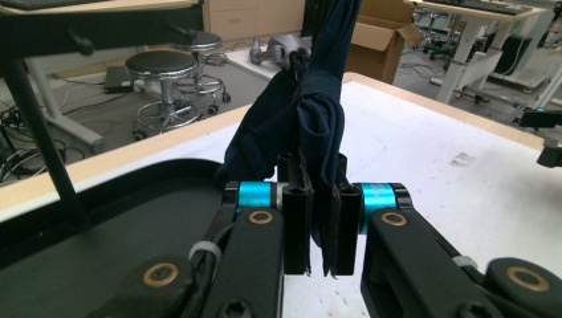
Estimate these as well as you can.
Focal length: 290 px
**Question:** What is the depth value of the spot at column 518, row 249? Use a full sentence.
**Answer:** Looking through the camera, the spot at column 518, row 249 is about 0.30 m away.

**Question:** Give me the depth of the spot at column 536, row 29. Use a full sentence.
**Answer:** Along the camera's viewing axis, the spot at column 536, row 29 is 2.86 m out.

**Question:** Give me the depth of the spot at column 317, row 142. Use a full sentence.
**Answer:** The z-distance from the camera to the spot at column 317, row 142 is 0.10 m.

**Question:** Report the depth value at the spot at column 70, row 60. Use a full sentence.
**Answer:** The distance from the camera to the spot at column 70, row 60 comes out to 1.52 m.

